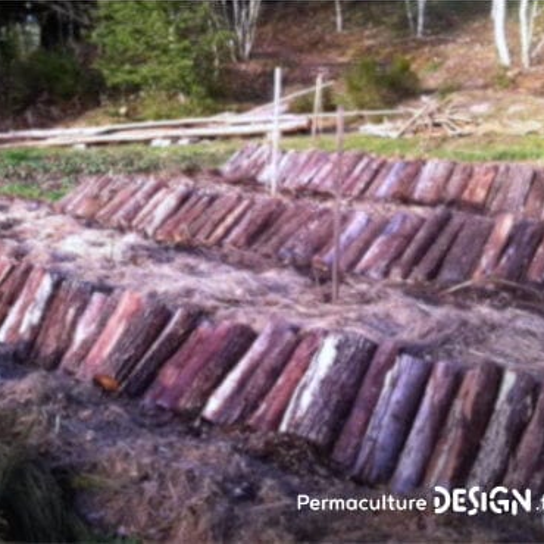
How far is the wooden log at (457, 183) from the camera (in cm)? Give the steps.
Endpoints: (466, 163), (447, 203)
Actual size ≈ 38.8 cm
Size in the image = √((466 - 447)² + (203 - 163)²) = 44 px
Focal length ≈ 940 px
Depth = focal length · actual size / size in the image = 940 · 38.8 / 44 = 828.9 cm
